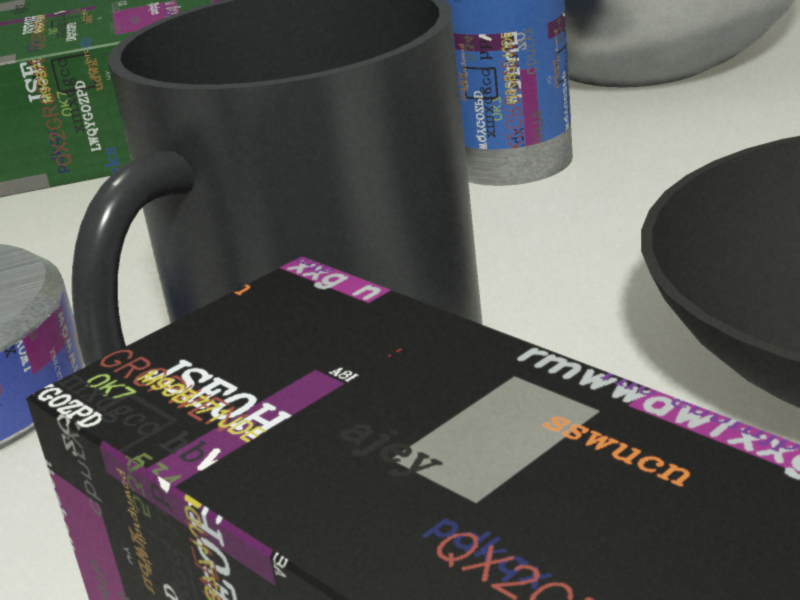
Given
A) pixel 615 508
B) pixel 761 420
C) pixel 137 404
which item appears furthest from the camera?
pixel 761 420

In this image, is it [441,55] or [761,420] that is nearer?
[441,55]

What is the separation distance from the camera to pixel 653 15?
0.488 metres

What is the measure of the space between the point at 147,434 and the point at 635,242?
249 mm

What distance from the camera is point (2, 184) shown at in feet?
1.695

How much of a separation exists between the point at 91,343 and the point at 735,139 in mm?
301

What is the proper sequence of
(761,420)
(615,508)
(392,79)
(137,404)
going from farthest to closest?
1. (761,420)
2. (392,79)
3. (137,404)
4. (615,508)

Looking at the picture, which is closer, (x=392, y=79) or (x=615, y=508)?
(x=615, y=508)

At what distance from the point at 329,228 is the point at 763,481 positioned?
13.5 cm

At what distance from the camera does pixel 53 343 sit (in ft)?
1.152

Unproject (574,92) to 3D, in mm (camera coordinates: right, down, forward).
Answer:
(78, -93, 550)

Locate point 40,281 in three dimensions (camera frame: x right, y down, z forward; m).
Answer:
(-0.105, -0.005, 0.358)

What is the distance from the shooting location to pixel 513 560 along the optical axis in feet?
0.526

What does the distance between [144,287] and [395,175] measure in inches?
6.76

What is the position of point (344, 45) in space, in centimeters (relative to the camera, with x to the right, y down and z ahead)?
(-1.5, -7.1, 33.9)

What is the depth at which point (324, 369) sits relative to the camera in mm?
209

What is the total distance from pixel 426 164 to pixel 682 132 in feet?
0.771

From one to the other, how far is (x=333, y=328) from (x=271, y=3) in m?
0.145

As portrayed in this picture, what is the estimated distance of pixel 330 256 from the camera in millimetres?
283

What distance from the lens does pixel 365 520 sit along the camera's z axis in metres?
0.171

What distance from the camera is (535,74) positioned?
1.471 ft

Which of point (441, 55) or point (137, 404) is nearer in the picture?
point (137, 404)

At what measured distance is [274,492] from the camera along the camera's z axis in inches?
7.07
